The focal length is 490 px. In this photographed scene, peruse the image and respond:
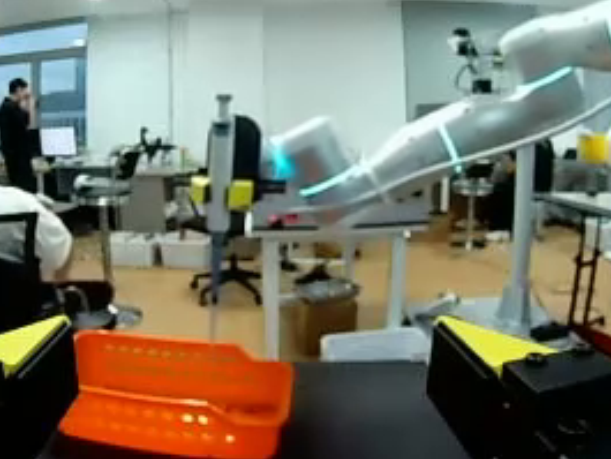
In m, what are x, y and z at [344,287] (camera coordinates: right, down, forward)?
(0.200, 0.295, 2.478)

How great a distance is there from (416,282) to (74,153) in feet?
13.18

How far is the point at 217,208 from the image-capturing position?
1.631ft

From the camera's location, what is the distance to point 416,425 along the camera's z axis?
58.3cm

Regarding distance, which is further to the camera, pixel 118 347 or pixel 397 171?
pixel 397 171

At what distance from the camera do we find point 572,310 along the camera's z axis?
2.32 metres

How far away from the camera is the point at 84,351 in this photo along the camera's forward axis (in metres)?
0.62

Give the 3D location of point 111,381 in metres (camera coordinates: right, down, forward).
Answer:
(-0.263, 0.224, 0.631)

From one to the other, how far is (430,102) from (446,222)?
1441 mm

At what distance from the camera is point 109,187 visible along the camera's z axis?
252.2cm

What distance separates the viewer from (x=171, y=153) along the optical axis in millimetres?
4561

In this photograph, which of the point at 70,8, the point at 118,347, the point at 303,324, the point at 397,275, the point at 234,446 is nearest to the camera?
the point at 234,446

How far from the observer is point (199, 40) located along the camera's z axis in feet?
16.17

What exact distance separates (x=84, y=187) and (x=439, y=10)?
4.41 metres

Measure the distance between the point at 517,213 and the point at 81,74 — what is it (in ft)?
16.65

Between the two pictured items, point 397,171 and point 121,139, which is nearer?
point 397,171

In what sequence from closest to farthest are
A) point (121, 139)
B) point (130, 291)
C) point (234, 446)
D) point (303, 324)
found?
point (234, 446), point (303, 324), point (130, 291), point (121, 139)

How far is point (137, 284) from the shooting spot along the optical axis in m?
3.42

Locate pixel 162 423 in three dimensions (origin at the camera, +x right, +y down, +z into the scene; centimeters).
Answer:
(-14.7, 21.6, 48.9)

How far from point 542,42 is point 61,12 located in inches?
220.88

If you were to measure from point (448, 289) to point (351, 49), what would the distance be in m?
3.01

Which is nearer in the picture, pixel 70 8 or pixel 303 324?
pixel 303 324

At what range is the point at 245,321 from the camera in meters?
2.89
